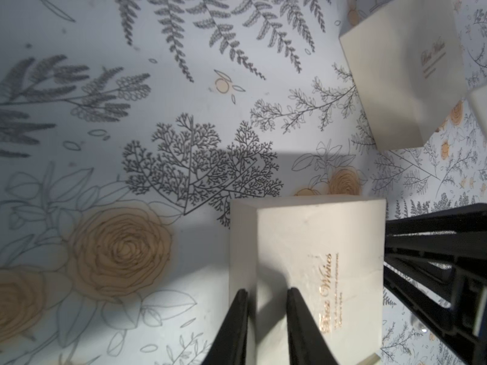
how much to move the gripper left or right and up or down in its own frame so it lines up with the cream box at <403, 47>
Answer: Move 9.0 cm to the right and 10.0 cm up.
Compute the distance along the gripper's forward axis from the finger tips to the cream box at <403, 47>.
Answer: 9.2 cm from the fingertips.
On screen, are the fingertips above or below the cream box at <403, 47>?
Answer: In the image, the fingertips are below the cream box at <403, 47>.
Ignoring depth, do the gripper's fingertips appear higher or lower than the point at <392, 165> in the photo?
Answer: The gripper's fingertips are lower in the photo.
